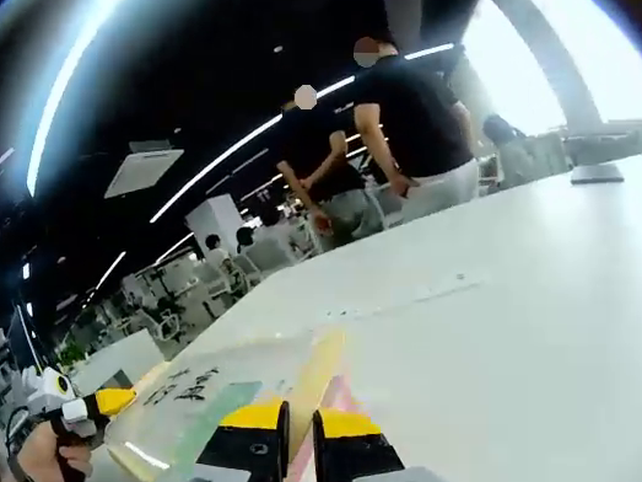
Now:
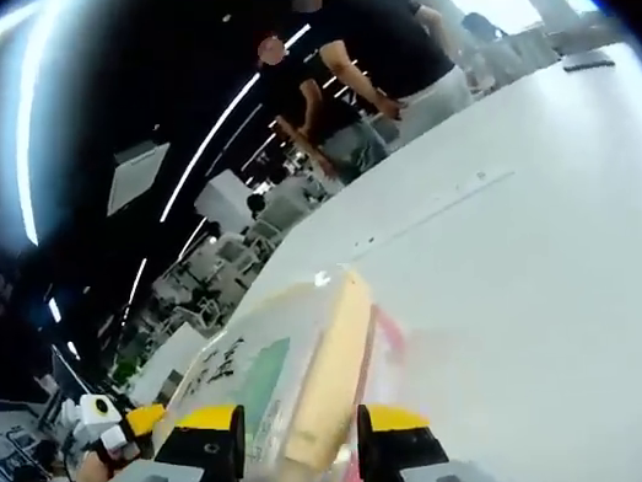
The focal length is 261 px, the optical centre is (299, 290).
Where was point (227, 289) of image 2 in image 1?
[193, 309]
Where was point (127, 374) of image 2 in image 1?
[73, 357]
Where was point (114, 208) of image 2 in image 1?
[112, 193]
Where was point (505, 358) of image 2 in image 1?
[439, 442]
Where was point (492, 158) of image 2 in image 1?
[478, 261]
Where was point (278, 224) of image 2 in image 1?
[259, 263]
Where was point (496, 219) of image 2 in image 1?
[463, 321]
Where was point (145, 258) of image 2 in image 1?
[124, 252]
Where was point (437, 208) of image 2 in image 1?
[414, 297]
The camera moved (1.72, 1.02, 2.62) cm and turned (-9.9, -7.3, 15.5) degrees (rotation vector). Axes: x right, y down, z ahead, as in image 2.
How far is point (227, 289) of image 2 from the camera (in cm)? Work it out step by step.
In image 1: (193, 309)
Lens distortion: too large to triangulate
Depth ≈ 434.5 cm
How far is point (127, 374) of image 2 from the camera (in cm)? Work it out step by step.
In image 1: (73, 357)
Lens distortion: too large to triangulate
Depth ≈ 222.8 cm
